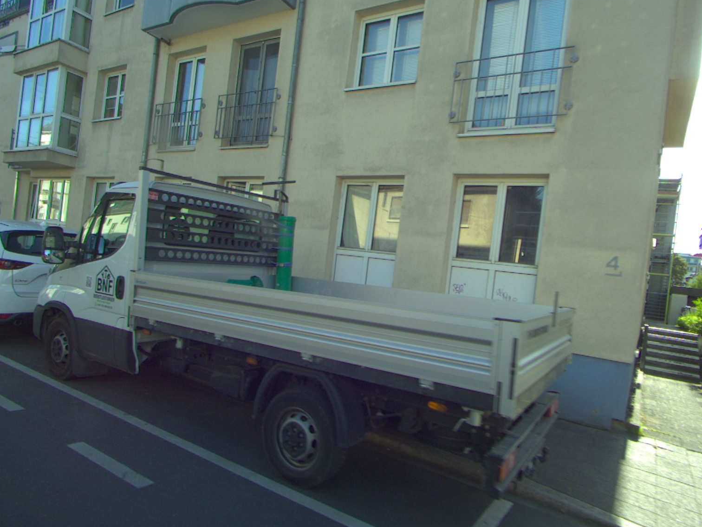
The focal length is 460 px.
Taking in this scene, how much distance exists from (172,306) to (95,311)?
133cm

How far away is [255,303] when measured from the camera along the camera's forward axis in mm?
3419

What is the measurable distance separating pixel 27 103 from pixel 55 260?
36.6ft

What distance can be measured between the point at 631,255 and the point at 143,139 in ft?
34.0

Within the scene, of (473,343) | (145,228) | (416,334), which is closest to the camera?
(473,343)

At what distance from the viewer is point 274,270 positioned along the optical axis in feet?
19.6

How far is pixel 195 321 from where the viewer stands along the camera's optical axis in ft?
12.3

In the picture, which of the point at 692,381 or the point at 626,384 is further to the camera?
the point at 692,381

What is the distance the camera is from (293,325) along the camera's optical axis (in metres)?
3.19

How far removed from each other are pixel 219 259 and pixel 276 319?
225 centimetres

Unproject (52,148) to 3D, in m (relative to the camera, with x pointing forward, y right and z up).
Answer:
(12.35, -7.82, 2.87)

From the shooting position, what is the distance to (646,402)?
6854 millimetres

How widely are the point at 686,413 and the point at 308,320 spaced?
21.1 ft

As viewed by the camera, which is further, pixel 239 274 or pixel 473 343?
pixel 239 274

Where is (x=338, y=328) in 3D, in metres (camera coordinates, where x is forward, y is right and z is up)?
(3.00, -0.08, -0.41)

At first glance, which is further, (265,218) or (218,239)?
(265,218)

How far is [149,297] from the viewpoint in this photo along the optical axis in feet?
13.8

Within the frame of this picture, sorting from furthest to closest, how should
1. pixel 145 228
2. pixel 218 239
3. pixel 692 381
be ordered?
pixel 692 381
pixel 218 239
pixel 145 228

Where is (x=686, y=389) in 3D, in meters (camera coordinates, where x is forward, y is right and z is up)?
(8.47, 6.39, -2.31)

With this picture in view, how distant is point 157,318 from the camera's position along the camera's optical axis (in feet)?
13.4

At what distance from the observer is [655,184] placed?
5320 millimetres

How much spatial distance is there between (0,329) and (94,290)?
13.1 ft

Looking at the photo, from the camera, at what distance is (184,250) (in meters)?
4.77
